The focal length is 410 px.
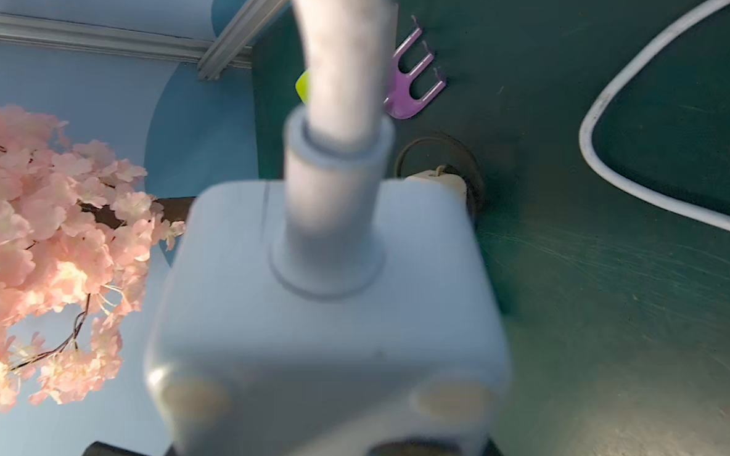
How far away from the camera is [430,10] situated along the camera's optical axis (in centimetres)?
40.1

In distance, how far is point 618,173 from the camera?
11.55 inches

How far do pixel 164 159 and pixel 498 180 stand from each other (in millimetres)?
614

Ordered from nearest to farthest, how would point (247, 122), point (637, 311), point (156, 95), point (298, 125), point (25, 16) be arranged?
point (298, 125)
point (637, 311)
point (25, 16)
point (156, 95)
point (247, 122)

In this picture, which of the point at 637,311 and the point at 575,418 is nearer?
the point at 637,311

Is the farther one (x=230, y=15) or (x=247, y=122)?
(x=247, y=122)

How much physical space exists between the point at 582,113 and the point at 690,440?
198mm

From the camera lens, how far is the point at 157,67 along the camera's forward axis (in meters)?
0.721

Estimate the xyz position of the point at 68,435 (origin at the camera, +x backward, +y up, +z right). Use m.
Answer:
(-0.662, -0.309, -0.480)

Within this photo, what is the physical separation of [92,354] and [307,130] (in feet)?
1.970

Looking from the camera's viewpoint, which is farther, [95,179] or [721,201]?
[95,179]

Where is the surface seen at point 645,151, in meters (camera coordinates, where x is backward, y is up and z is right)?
(-0.280, 0.047, 0.176)

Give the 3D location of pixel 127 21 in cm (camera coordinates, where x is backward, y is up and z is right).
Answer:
(-63.7, 32.9, -40.7)

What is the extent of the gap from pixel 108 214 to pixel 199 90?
0.385 metres

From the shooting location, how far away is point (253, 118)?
827mm

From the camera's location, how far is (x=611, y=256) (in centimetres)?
30.5

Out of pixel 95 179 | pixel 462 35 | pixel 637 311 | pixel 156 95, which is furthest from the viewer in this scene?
pixel 156 95

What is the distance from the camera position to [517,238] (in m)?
0.358

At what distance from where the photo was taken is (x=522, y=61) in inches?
13.18

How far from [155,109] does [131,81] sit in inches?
2.49

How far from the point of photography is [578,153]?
312mm

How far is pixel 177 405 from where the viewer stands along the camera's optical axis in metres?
0.054

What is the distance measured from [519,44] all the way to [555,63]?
35mm
